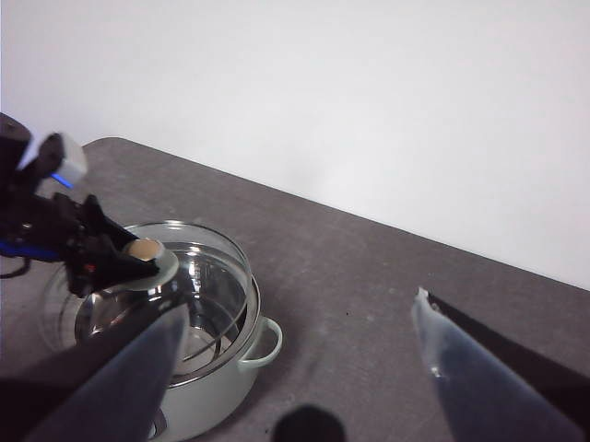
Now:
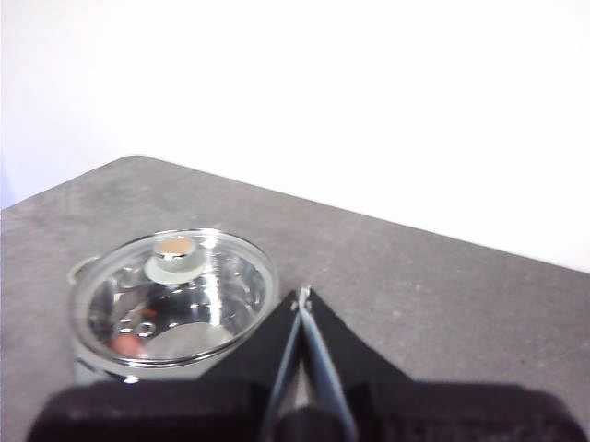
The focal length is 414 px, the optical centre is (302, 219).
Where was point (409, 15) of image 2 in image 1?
[397, 21]
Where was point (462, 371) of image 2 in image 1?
[428, 377]
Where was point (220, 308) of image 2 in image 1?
[200, 314]
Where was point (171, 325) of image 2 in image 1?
hidden
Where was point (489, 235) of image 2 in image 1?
[461, 238]
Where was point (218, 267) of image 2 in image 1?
[199, 278]
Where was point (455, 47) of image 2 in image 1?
[441, 58]
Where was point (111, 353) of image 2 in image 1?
hidden
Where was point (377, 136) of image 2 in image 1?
[359, 138]
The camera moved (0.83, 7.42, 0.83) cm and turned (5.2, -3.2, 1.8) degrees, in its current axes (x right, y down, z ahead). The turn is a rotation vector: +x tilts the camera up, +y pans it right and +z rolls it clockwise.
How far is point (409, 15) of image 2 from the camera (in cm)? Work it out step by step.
In image 1: (397, 21)
Lens distortion: small
Without the rotation = (397, 21) rotated by (-5.2, 3.2, -1.8) degrees = (412, 60)
Shift in y = 60 - 15 = 45 px
Pixels from centre = 60 - 219 = -159 px
Depth = (focal length · move down - pixels from centre · move ahead) / shift = (414 · 7.42 - (-159) · 0.83) / 45 = (3071.88 - (-131.97)) / 45 = 3203.85 / 45 = 71.2 cm
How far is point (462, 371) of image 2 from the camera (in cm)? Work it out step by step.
In image 1: (428, 377)
Lens distortion: small
Without the rotation = (428, 377) rotated by (-5.2, 3.2, -1.8) degrees = (465, 421)
Shift in y = 421 - 371 = 50 px
Pixels from centre = 421 - 219 = 202 px
Depth = (focal length · move down - pixels from centre · move ahead) / shift = (414 · 7.42 - 202 · 0.83) / 50 = (3071.88 - 167.66) / 50 = 2904.22 / 50 = 58.1 cm
